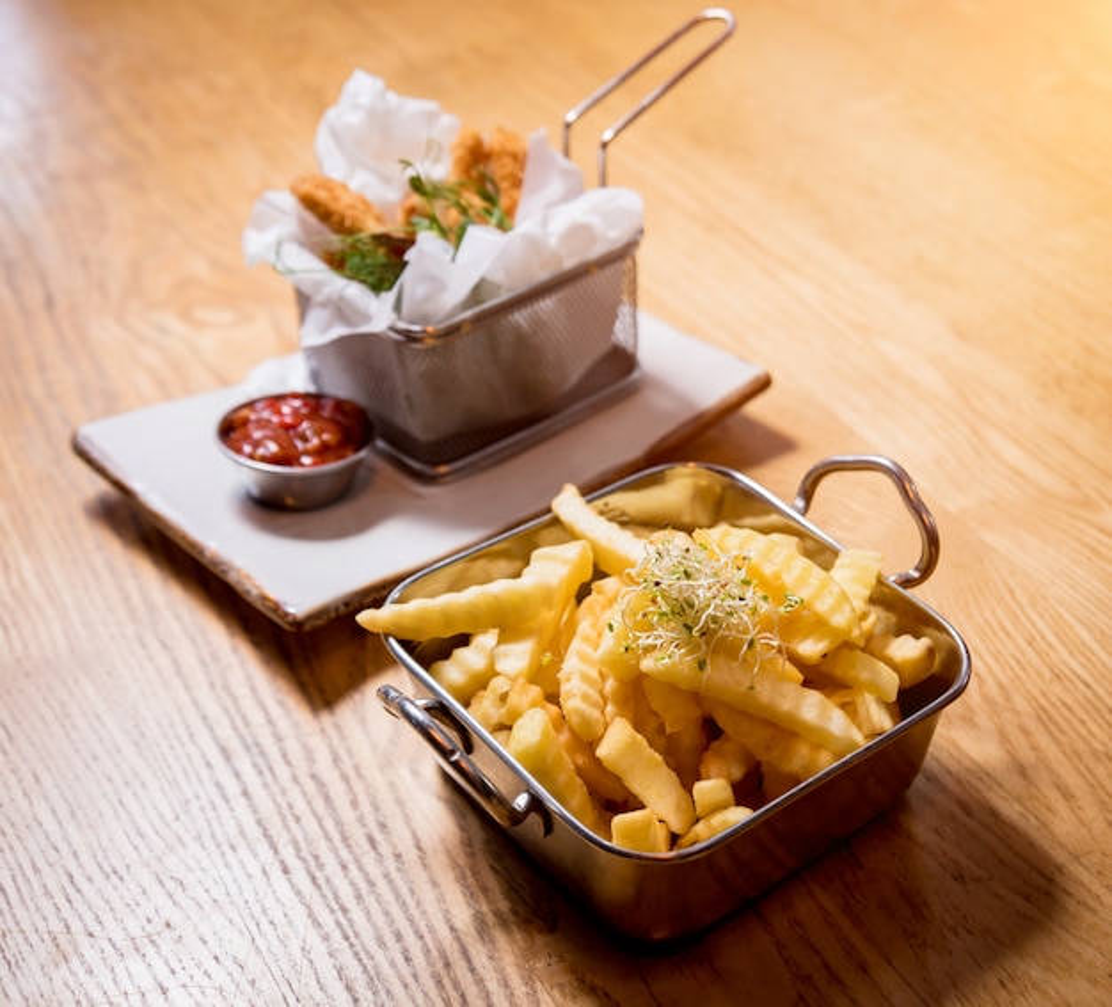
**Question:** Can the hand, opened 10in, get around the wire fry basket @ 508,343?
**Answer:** yes

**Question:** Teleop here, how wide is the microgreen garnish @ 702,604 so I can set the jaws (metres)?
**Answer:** The microgreen garnish @ 702,604 is roughly 0.042m across.

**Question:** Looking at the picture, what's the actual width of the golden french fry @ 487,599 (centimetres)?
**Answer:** A grasp on the golden french fry @ 487,599 requires a jaw opening of about 1.3cm.

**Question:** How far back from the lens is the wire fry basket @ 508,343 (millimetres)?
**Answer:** In camera coordinates, the wire fry basket @ 508,343 has a depth of 764mm.

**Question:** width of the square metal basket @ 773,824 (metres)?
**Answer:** Width-wise, the square metal basket @ 773,824 comes in at 0.141m.

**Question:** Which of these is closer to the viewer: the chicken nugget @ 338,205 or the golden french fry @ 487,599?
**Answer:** Checking the chicken nugget @ 338,205 against the golden french fry @ 487,599, the one with less depth is the golden french fry.

